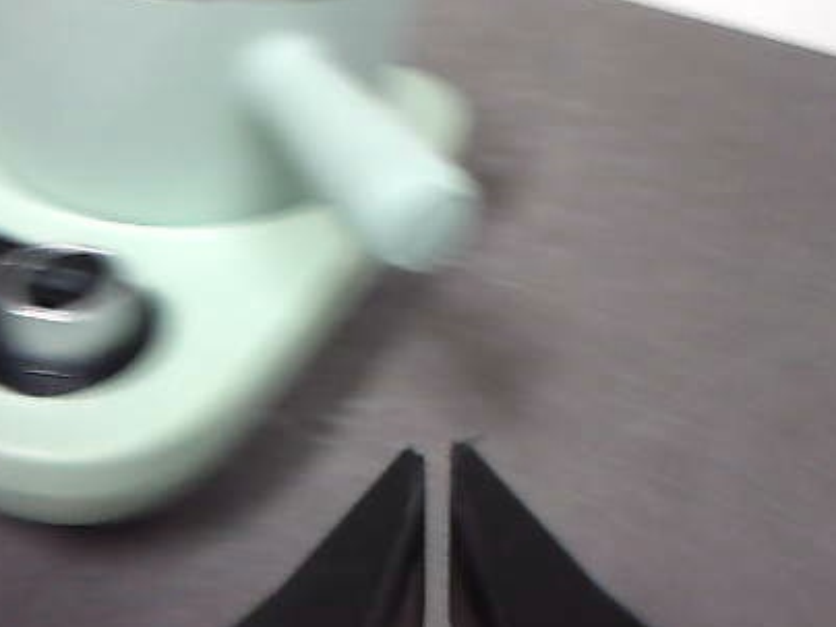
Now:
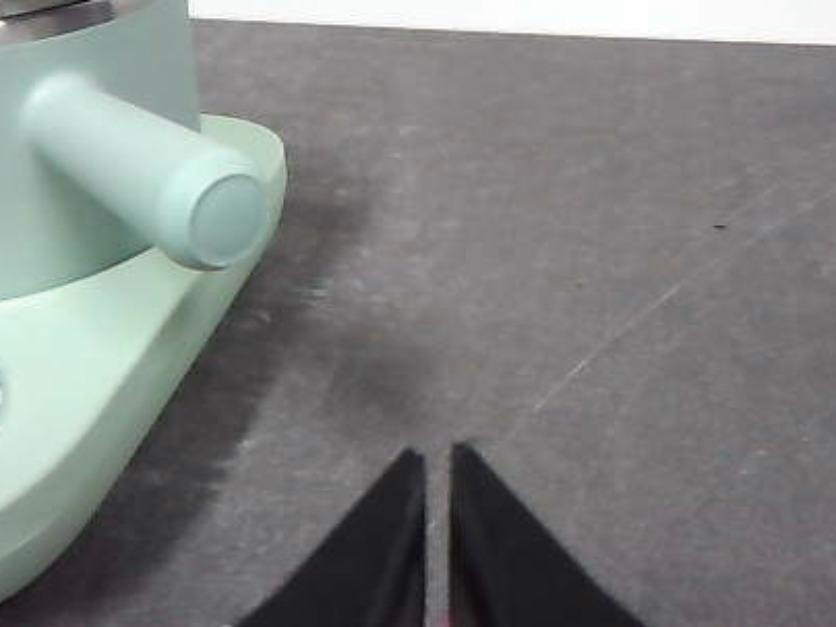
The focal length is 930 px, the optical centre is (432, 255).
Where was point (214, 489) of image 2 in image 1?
[321, 442]
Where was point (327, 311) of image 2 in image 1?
[460, 286]
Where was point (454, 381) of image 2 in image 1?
[565, 391]
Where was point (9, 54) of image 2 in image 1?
[241, 8]
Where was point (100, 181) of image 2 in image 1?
[302, 158]
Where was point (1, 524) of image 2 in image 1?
[151, 457]
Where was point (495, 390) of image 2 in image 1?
[603, 411]
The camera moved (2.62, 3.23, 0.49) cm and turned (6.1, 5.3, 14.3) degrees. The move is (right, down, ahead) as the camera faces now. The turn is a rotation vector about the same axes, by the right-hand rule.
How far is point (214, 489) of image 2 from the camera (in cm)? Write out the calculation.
In image 1: (321, 442)
Lens distortion: small
With the camera's turn undone = (321, 442) rotated by (-6.1, -5.3, -14.3) degrees = (294, 584)
Parallax in y = 584 - 489 = 95 px
Pixels from centre = 584 - 255 = 329 px
Depth = (focal length * move down - pixels from centre * move ahead) / parallax = (930 * 3.23 - 329 * 0.49) / 95 = (3003.9 - 161.21) / 95 = 2842.69 / 95 = 29.9 cm
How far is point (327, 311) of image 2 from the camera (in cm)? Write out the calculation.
In image 1: (460, 286)
Lens distortion: small
With the camera's turn undone = (460, 286) rotated by (-6.1, -5.3, -14.3) degrees = (394, 388)
Parallax in y = 388 - 311 = 77 px
Pixels from centre = 388 - 255 = 133 px
Depth = (focal length * move down - pixels from centre * move ahead) / parallax = (930 * 3.23 - 133 * 0.49) / 77 = (3003.9 - 65.17) / 77 = 2938.73 / 77 = 38.2 cm
